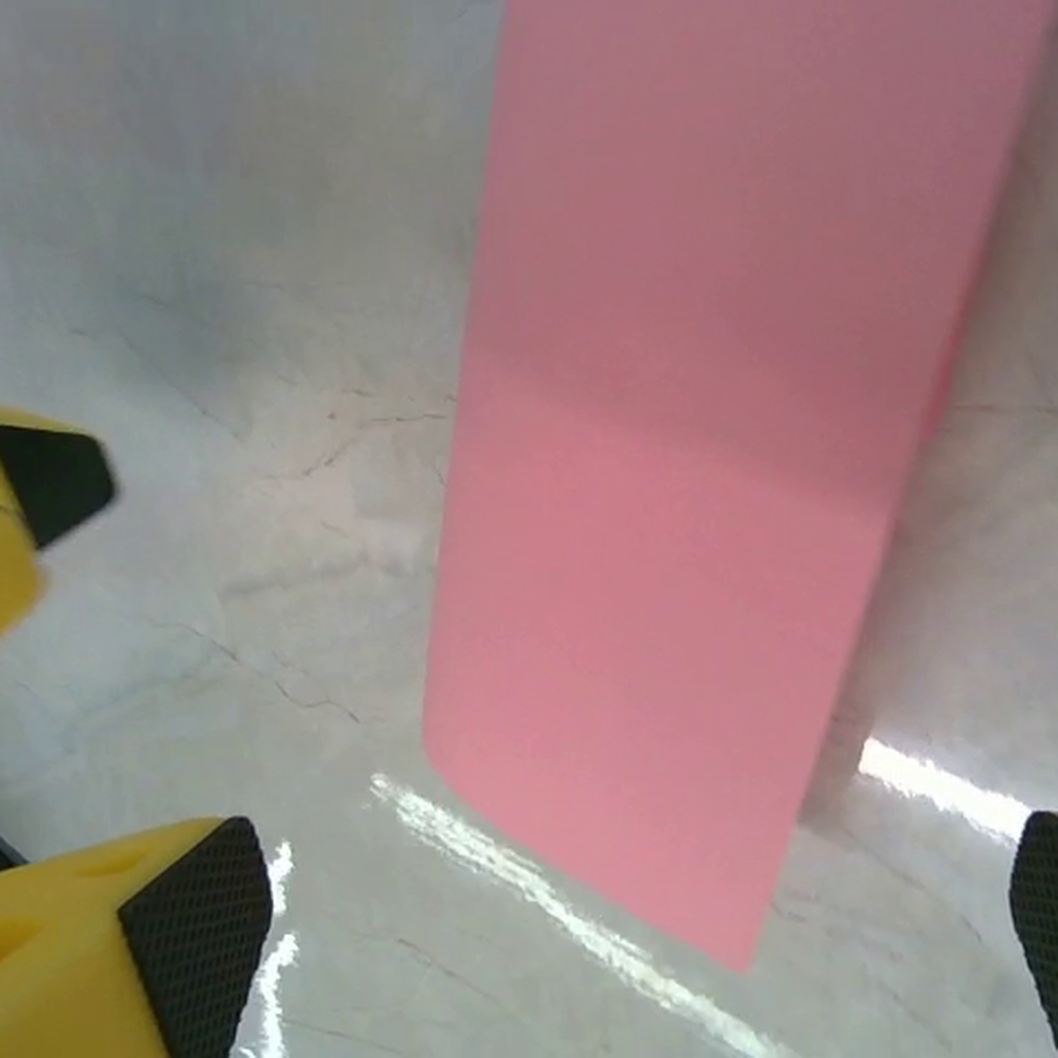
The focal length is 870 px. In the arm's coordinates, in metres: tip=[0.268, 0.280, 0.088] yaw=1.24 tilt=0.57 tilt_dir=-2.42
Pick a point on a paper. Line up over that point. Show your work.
Paper: at (702, 463)
Spot straight below the gripper: (826, 669)
Gap right in the image: about -0.024 m
Gap up in the image: about 0.034 m
Image right, in the arm's axes = (cos(yaw), sin(yaw)) = (cos(1.24), sin(1.24)) = (0.325, 0.946)
Image up, in the arm's axes = (-sin(yaw), cos(yaw)) = (-0.946, 0.325)
Move = gap right * image right + gap up * image up = -0.024 * (0.325, 0.946) + 0.034 * (-0.946, 0.325) = (-0.040, -0.012) m
Target = tip + move = (0.268, 0.280) + (-0.040, -0.012) = (0.228, 0.268) m
Distance to move = sqrt((-0.040)^2 + (-0.012)^2) = 0.042 m
Lined up to begin with (within 0.02 m)? 0.042 >= 0.02, so no
